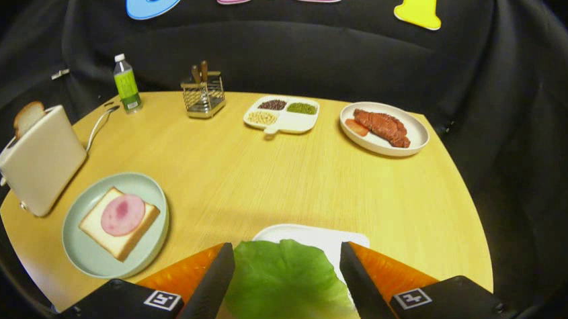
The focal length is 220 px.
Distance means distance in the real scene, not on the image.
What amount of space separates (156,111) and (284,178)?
0.480 meters

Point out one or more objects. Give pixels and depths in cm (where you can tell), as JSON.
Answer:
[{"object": "lettuce leaf", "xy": [286, 295]}, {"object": "white tray", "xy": [319, 238], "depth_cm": 24.4}, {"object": "cream toaster", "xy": [44, 160]}]

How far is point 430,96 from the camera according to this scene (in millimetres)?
606

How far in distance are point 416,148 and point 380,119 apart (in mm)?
116

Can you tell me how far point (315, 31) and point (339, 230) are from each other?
580mm

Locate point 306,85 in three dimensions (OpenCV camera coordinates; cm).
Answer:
(6.7, -26.3, 64.6)

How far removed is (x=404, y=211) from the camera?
0.922 ft

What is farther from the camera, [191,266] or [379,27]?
[379,27]

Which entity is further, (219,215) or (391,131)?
(391,131)

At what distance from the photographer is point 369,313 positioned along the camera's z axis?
0.074 meters

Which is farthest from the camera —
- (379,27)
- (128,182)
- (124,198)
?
(379,27)

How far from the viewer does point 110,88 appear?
28.42 inches

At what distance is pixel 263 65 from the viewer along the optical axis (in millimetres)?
615

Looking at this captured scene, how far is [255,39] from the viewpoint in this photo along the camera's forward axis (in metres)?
0.558

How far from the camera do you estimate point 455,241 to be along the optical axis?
224 mm

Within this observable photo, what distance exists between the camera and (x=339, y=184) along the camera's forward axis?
0.331 meters

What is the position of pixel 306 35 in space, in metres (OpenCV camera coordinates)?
(0.061, -0.405, 0.530)

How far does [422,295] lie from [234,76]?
0.730 m
